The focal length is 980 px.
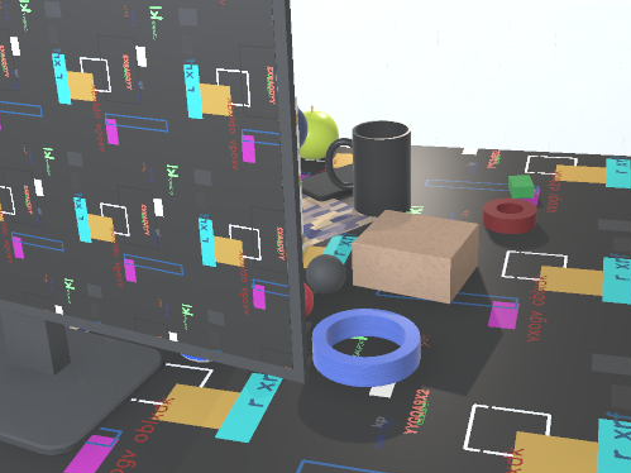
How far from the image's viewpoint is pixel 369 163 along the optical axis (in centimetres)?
120.5

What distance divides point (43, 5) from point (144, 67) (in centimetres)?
9.6

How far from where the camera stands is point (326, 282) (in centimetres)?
103.5

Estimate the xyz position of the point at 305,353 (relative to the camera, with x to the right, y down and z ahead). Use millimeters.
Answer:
(-8, 90, 761)

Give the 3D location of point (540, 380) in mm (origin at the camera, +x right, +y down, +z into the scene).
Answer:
(201, 128, 901)

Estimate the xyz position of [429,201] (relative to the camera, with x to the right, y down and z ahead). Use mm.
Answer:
(145, -45, 1271)

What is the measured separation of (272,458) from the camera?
0.809 meters

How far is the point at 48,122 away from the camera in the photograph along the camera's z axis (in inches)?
30.41

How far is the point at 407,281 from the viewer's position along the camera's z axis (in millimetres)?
1040

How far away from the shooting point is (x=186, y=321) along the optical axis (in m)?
0.795

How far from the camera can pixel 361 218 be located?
1232 mm

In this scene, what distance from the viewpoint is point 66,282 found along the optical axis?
83.9 cm

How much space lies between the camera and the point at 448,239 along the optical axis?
105.0 centimetres
